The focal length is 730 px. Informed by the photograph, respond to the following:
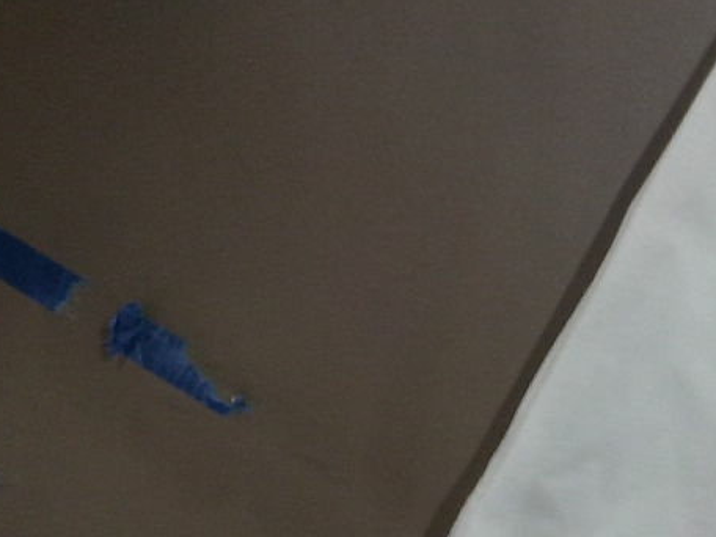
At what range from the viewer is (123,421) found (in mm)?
169

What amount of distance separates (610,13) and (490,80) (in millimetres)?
33

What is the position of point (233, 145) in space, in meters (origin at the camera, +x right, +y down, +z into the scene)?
(-0.029, -0.029, 0.173)

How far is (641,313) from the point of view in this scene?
16.8cm

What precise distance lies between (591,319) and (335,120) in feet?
0.248

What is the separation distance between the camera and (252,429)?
0.550 ft

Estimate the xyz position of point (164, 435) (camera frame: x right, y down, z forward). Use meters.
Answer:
(-0.044, 0.038, 0.168)

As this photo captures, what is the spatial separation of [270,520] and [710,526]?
101 millimetres

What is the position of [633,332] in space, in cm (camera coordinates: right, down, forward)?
(6.4, 1.5, 16.7)

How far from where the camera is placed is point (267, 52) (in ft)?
0.572

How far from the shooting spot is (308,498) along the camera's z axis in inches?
6.54

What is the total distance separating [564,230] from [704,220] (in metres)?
0.033

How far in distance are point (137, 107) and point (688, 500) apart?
15.7 centimetres

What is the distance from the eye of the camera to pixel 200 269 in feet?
0.561

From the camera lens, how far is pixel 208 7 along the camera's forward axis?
0.176 m

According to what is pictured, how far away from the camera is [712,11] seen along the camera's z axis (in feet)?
0.567

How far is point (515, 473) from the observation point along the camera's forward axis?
165 mm

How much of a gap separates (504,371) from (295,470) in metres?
0.053
